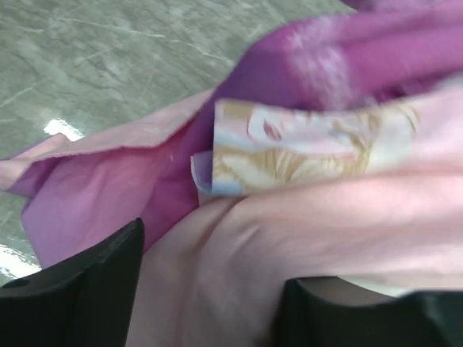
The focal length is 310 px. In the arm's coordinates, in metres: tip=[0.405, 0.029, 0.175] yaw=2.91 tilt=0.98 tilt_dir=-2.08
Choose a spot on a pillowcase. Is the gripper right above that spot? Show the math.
Pillowcase: at (312, 222)
Going straight down, the gripper lands at: (195, 228)
Error right in the image: about 0.027 m
Error up in the image: about 0.005 m
Image right, in the arm's axes = (cos(yaw), sin(yaw)) = (cos(2.91), sin(2.91)) = (-0.973, 0.230)
Image up, in the arm's axes = (-sin(yaw), cos(yaw)) = (-0.230, -0.973)
Move = error right * image right + error up * image up = 0.027 * (-0.973, 0.230) + 0.005 * (-0.230, -0.973) = (-0.027, 0.001) m
New position = tip + move = (0.405, 0.029) + (-0.027, 0.001) = (0.378, 0.030) m
Length of the move = sqrt((-0.027)^2 + 0.001^2) = 0.027 m
Lined up (within 0.02 m)? 0.027 >= 0.02, so no
